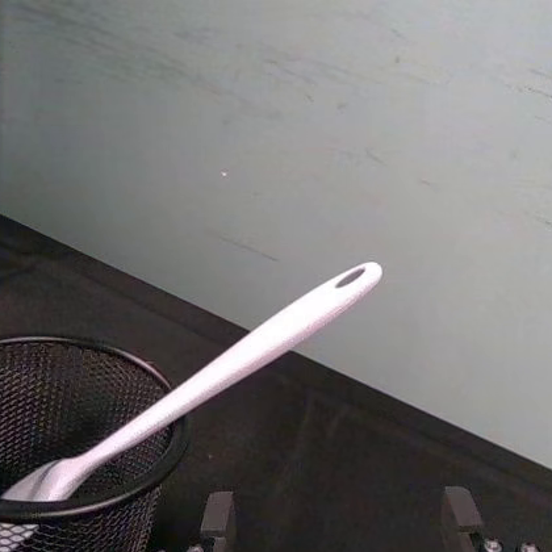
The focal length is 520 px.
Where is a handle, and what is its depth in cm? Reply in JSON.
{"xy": [331, 299], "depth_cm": 16.7}
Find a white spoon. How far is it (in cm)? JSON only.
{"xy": [54, 480], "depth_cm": 18.6}
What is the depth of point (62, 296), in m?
0.408
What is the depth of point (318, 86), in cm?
65.5
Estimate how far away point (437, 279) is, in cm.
69.5
